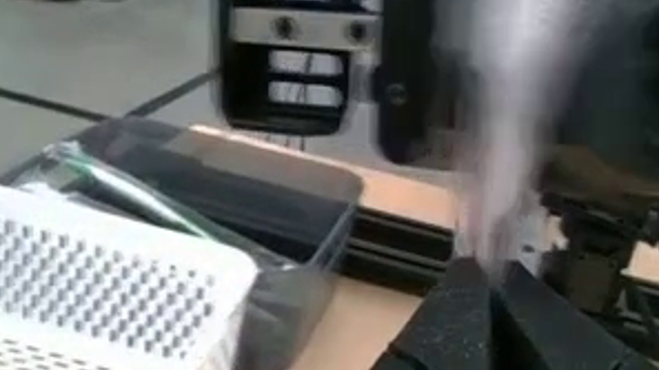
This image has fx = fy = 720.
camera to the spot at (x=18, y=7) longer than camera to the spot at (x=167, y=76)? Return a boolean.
true
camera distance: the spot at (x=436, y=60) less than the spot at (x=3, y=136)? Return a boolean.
true
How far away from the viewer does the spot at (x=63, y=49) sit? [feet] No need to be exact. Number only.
11
